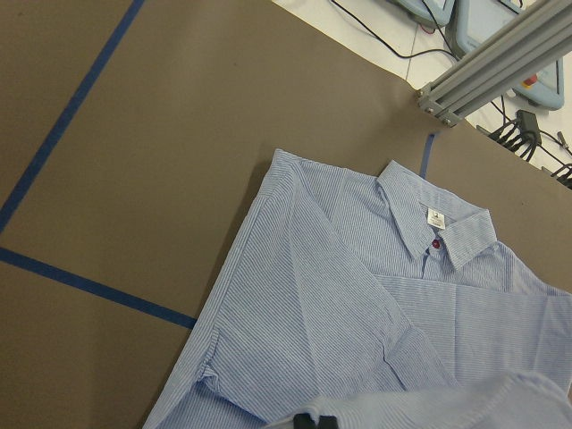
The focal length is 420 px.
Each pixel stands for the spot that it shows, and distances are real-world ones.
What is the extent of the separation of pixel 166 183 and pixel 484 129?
0.628 metres

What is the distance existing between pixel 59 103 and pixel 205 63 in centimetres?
15.8

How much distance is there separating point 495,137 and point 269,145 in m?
0.483

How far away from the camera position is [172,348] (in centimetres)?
36.7

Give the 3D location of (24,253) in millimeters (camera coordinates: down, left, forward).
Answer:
(30, 215, 340)

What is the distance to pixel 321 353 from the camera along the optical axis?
40.8 cm

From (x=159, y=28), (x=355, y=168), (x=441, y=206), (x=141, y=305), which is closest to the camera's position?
(x=141, y=305)

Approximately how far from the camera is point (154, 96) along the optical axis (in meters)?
0.427

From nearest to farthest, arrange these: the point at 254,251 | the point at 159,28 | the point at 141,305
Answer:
the point at 141,305
the point at 254,251
the point at 159,28

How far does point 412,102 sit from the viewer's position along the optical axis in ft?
1.916

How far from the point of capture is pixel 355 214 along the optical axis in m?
0.490

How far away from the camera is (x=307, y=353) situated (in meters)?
0.401

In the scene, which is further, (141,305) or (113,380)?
(141,305)

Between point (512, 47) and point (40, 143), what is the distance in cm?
49.8

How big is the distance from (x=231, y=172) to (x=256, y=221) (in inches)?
2.28

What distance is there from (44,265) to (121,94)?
181 mm

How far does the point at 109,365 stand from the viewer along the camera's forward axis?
13.49 inches

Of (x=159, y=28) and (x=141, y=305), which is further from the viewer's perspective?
(x=159, y=28)

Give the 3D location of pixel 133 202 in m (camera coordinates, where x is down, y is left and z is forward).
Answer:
(-0.014, 0.143, 0.388)

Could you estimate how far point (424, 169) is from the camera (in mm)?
560

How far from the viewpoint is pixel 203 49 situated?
0.468m

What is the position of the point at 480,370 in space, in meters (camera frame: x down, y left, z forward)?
(0.185, -0.233, 0.499)

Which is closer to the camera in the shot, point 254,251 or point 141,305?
point 141,305
